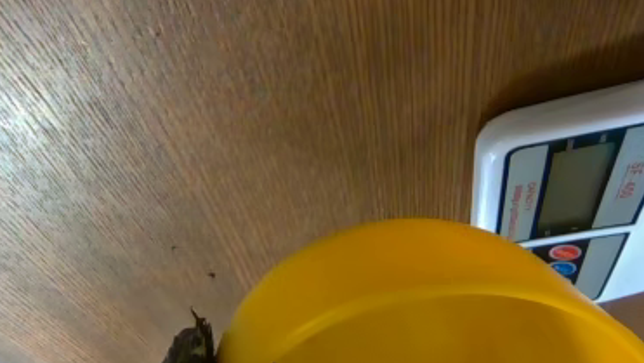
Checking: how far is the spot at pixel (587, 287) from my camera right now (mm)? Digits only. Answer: 306
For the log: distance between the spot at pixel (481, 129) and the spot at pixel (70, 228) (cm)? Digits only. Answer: 15.9
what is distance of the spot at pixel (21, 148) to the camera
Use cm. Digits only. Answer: 17.1
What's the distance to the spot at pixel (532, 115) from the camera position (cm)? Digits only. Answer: 20.7
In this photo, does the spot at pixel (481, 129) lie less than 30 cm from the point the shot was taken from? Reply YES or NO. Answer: YES.
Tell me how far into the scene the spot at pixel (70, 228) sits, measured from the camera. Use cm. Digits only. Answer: 20.7
